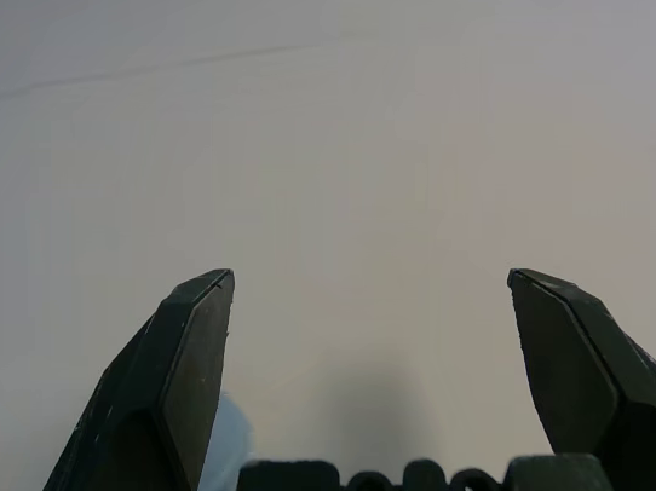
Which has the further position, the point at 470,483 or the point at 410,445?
the point at 410,445

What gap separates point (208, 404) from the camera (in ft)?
0.344

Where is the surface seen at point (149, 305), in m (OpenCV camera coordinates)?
(-0.089, 0.030, 0.239)

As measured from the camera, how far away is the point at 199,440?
0.097 meters

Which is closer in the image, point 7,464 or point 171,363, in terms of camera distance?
point 171,363

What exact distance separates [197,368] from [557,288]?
79mm

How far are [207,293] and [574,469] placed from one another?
79 millimetres

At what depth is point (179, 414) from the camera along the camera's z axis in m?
0.087

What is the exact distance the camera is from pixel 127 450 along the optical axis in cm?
7.7

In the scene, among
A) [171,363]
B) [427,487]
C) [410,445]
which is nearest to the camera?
[427,487]

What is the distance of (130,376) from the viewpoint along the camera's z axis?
84mm

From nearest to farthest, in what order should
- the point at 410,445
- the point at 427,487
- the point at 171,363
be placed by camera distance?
the point at 427,487 → the point at 171,363 → the point at 410,445

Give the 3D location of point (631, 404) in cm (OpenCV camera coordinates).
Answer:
(4.8, 2.5, 7.4)

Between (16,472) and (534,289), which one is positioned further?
(16,472)

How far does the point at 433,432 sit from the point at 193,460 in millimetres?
109

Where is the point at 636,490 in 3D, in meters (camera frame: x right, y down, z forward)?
(0.050, 0.040, 0.076)

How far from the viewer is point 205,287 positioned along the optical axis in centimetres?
11.1

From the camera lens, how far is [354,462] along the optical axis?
17.2cm

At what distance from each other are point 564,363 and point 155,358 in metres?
0.080

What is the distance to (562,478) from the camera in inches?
2.33

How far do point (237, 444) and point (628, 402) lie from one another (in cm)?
14.7

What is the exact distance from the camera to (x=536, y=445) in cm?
16.7
